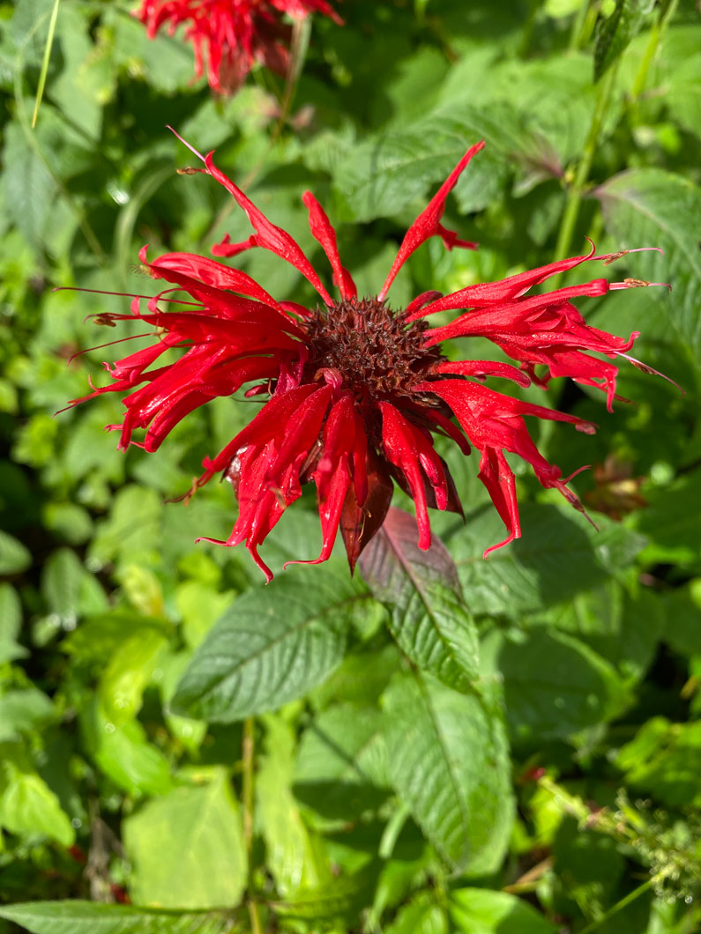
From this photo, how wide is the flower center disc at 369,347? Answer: Around 16 mm, I'd say.
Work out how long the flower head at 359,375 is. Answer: 68 mm, roughly.
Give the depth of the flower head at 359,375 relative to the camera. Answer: About 109 mm.
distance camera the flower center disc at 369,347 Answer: Estimated at 110 mm.
